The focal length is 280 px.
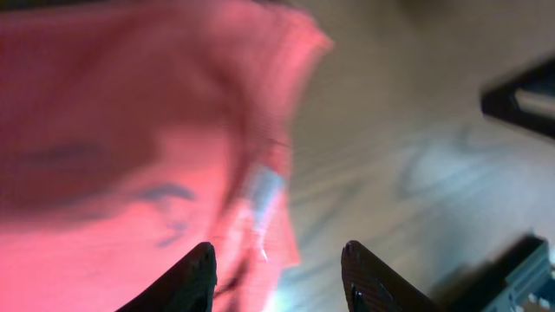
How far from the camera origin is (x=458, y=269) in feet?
1.113

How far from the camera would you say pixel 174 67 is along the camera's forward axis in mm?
172

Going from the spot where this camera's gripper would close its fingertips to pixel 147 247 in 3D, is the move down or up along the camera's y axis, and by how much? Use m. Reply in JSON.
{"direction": "down", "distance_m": 0.025}

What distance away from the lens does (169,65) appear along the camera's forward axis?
0.559ft

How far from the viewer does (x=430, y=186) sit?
0.963ft

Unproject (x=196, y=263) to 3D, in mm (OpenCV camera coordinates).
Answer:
(-22, 29, 75)

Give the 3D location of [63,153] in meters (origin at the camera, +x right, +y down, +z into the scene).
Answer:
(-0.120, -0.002, 0.155)

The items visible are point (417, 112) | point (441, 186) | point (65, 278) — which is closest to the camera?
point (65, 278)

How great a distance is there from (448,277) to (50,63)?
0.420 m

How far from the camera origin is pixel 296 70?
207 mm

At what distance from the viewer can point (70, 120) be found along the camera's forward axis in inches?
6.05

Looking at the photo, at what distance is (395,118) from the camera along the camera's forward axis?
257 millimetres

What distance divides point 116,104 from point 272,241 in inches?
5.70

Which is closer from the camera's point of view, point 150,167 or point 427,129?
point 150,167

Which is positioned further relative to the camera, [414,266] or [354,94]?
[414,266]

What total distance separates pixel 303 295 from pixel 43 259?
0.187m

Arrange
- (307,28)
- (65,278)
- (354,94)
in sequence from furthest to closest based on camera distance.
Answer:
1. (354,94)
2. (307,28)
3. (65,278)

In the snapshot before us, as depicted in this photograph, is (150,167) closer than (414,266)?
Yes

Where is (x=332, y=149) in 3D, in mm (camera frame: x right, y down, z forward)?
(44, -6, 233)

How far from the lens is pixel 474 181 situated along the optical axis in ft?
1.069

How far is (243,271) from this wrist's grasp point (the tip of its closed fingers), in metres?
0.134

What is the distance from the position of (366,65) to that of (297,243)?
15.8 cm

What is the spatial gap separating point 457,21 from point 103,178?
0.331 metres

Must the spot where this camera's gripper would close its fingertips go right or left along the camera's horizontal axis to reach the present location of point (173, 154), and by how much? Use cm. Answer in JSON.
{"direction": "left", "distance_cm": 6.7}

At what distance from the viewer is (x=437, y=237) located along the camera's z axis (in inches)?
12.30

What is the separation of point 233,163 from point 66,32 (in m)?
0.118

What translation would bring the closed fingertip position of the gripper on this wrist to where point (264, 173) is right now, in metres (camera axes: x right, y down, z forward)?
(-0.011, -0.021, 0.115)
